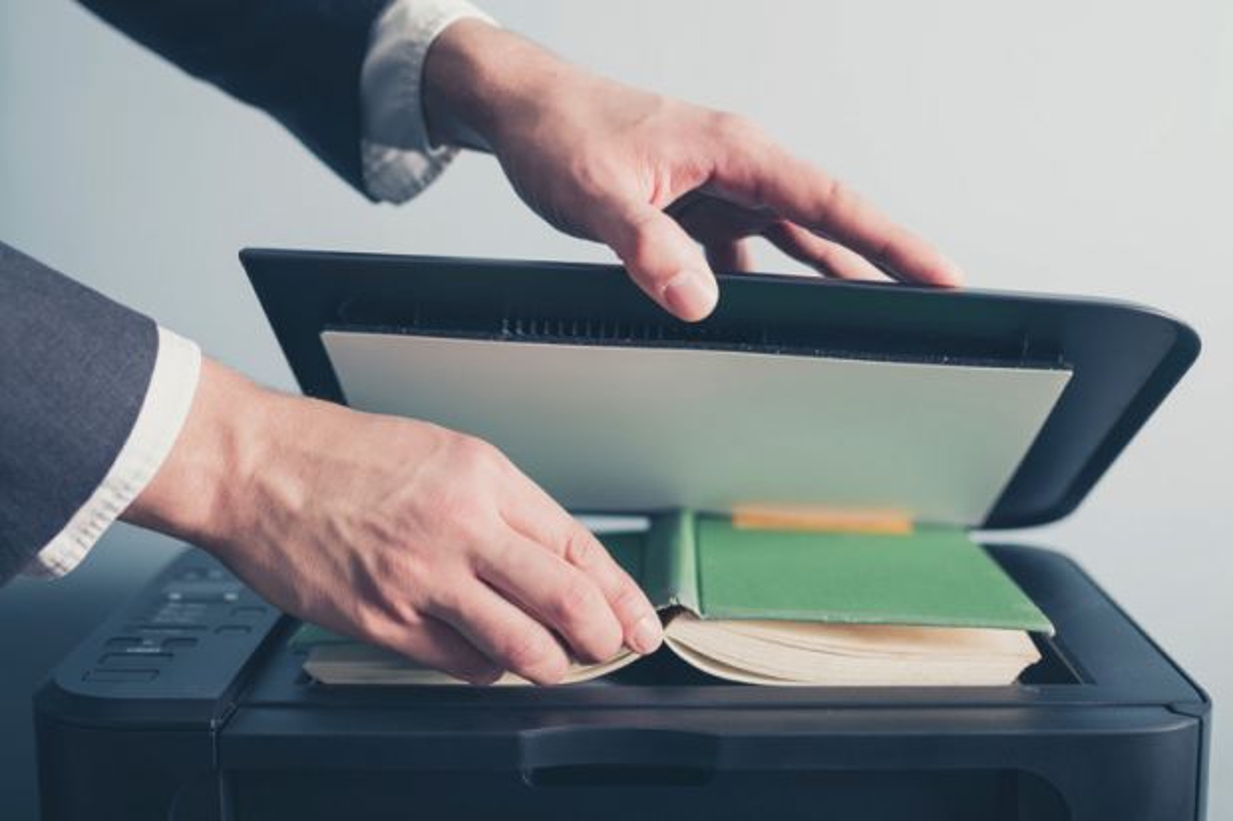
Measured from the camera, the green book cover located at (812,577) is 0.809 m away.
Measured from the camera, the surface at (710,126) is 0.872 m away.
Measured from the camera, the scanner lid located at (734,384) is 0.794 m away.
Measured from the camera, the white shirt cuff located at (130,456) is 0.710 m away.
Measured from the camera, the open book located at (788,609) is 0.769 m away.
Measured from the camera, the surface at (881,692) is 0.761 m away.
